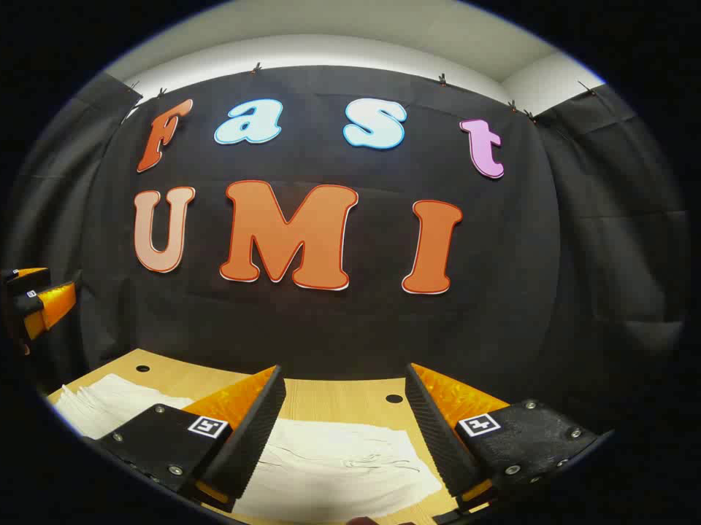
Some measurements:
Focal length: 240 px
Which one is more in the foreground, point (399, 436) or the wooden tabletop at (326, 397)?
point (399, 436)
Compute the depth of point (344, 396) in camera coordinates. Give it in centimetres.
roughly 59.8 cm
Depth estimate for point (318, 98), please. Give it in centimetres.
roughly 50.5 cm
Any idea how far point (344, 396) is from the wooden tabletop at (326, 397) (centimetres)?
roughly 5.6 cm
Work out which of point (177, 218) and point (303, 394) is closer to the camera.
point (177, 218)
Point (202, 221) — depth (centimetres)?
roughly 51.3 cm
